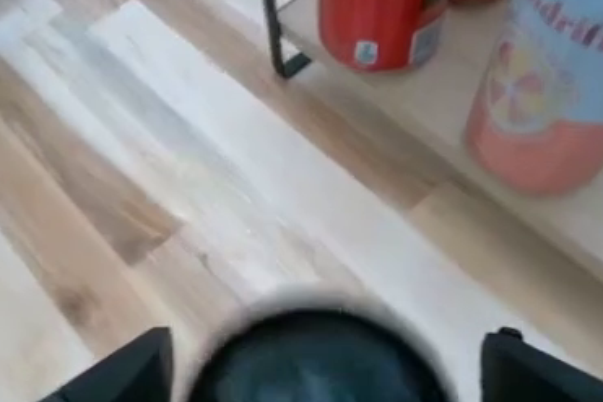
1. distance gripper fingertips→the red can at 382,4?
18.9 cm
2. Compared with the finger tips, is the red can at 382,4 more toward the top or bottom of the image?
top
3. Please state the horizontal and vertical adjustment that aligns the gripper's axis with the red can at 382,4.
right: 3.4 cm / up: 8.3 cm
